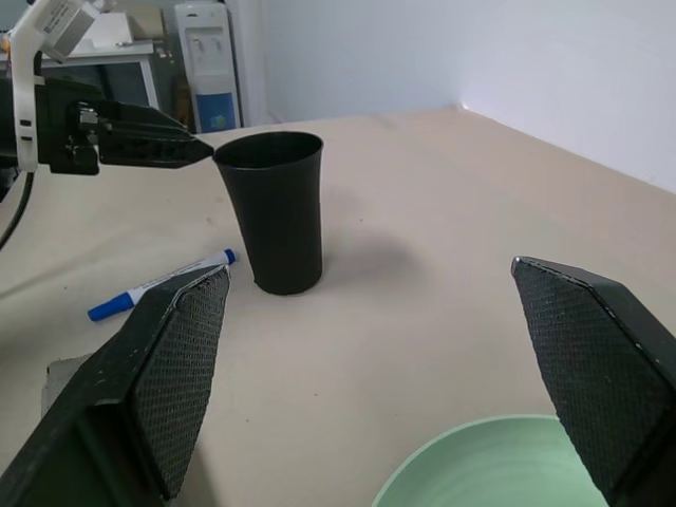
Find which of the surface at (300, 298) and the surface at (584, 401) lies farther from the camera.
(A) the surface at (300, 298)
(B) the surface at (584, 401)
A
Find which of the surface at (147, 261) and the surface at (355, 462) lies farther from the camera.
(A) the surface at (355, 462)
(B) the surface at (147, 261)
B
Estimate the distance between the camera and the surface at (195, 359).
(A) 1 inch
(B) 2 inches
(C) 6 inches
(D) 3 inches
D
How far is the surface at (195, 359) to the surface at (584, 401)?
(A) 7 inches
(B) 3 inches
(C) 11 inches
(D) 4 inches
B
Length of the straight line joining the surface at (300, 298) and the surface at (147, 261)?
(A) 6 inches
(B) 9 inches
A
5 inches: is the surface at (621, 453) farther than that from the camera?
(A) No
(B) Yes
A
